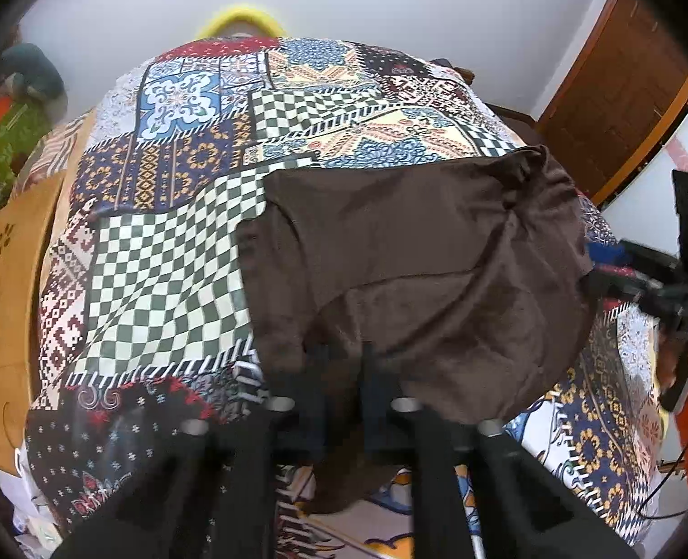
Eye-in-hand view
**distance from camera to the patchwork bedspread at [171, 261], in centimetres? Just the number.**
23

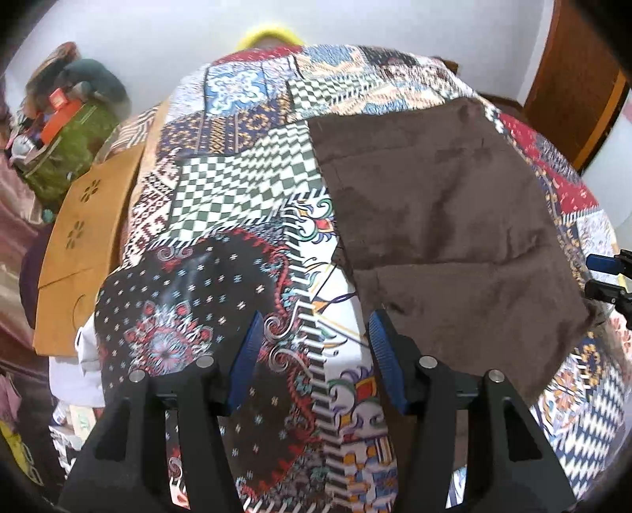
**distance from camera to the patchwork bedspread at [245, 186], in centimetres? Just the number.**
31

